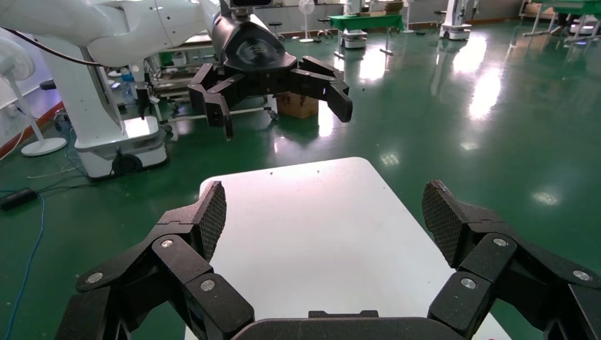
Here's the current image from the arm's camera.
Q: How far does the point at (130, 226) lie from the point of view of this shot (m)? Reply in plain English.
A: 1.8 m, roughly.
Q: Depth check: is the white table seen at (312, 234) in front of the point at (577, 30) from the camera's point of view? Write 1 for yes and 0 for no.
A: 1
Q: how far away is the point at (221, 146) from the camera in this shot
Use m. Reply in plain English.
A: It's 2.6 m away.
